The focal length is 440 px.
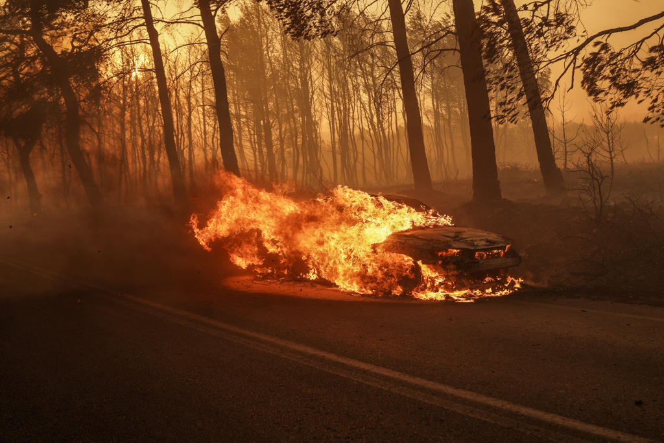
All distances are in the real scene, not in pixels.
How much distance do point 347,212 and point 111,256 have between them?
858 centimetres

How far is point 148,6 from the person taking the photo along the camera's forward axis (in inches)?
765

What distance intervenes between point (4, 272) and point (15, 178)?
168 ft

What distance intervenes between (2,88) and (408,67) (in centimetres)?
1930

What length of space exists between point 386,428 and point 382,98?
12911 millimetres

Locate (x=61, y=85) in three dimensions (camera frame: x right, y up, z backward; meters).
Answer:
(-14.04, 7.03, -22.59)

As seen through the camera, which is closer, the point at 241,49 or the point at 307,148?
the point at 241,49

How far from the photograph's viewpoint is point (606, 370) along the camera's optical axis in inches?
162

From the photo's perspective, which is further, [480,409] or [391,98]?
[391,98]

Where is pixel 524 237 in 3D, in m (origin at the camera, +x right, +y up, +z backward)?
(5.03, -0.41, -11.35)

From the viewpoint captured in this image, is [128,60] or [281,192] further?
[128,60]

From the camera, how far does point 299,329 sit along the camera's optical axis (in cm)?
571

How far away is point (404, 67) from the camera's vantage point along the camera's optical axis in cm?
1603

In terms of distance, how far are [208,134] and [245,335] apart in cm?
4615

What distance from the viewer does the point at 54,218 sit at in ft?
84.4

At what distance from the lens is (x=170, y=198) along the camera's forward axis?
24297 mm

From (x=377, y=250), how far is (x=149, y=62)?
3755cm

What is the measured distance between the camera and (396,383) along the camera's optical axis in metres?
3.94

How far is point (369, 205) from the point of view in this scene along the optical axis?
29.7ft

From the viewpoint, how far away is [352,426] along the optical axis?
126 inches

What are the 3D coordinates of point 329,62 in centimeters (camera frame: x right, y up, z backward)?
(-22, 1564, -4288)

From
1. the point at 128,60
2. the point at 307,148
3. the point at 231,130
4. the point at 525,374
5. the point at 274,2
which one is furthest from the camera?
the point at 307,148

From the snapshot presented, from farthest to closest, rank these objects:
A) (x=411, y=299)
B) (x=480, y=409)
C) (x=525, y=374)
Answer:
(x=411, y=299) → (x=525, y=374) → (x=480, y=409)
